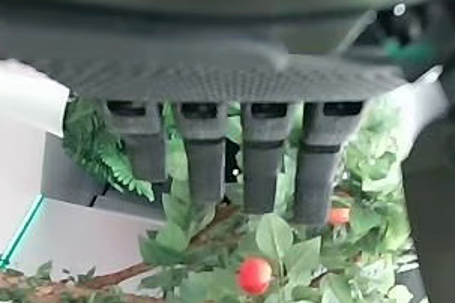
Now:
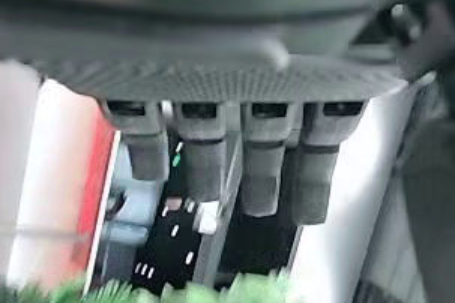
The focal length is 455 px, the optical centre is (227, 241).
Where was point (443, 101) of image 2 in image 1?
on the gripper
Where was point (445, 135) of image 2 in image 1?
on the gripper
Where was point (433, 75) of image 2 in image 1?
on the gripper
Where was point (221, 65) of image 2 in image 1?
on the gripper
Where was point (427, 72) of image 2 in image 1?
on the gripper
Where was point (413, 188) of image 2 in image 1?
on the gripper
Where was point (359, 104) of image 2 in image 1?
on the gripper
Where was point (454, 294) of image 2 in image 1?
on the gripper
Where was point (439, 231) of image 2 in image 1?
on the gripper
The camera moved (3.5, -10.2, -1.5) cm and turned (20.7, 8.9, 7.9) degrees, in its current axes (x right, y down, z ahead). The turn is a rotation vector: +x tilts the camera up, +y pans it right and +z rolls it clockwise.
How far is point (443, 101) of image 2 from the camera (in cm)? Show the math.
Same point in image 1: it moves with the camera, so can't triangulate
Depth by eye: about 7.1 cm
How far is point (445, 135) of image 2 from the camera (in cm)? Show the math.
Same point in image 1: it moves with the camera, so can't triangulate
Depth by eye: about 7.5 cm
